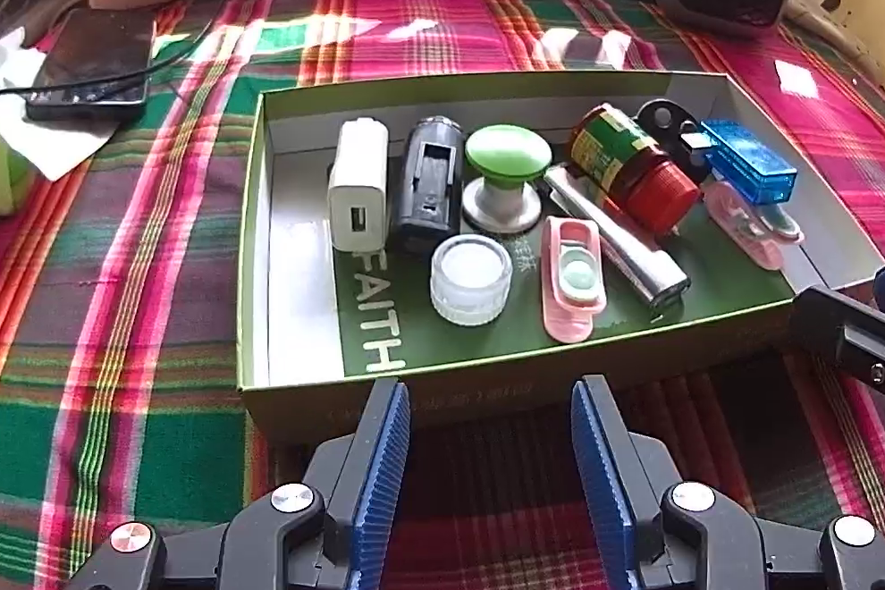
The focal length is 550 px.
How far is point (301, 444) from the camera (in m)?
0.157
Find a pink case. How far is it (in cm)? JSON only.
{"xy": [574, 278], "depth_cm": 17.9}
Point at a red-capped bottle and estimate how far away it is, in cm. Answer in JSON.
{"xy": [634, 169], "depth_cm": 22.1}
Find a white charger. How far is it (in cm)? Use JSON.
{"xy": [358, 197], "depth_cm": 18.9}
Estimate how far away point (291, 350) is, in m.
0.175
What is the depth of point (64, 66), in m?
0.249
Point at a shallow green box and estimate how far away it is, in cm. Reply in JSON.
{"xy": [273, 357], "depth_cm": 17.2}
